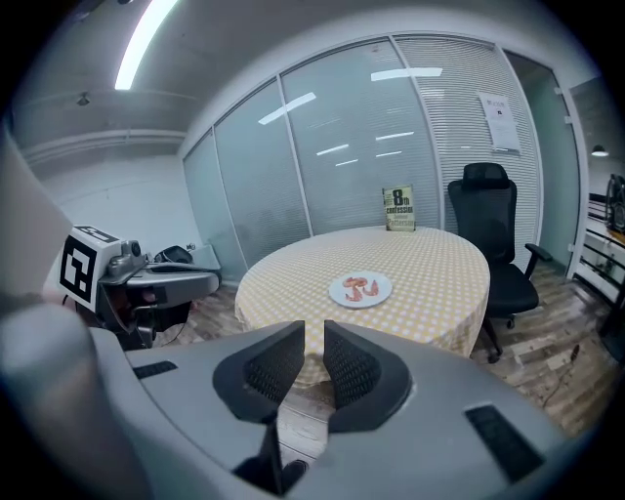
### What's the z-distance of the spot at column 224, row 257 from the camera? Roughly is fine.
81 inches

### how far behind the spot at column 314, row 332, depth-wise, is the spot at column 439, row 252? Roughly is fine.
7 inches

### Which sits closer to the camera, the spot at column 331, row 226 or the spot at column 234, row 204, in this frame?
The spot at column 331, row 226

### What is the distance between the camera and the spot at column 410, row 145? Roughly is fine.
32 inches

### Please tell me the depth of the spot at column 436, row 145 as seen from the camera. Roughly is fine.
29 inches

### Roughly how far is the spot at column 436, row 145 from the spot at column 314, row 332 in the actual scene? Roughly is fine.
52 inches

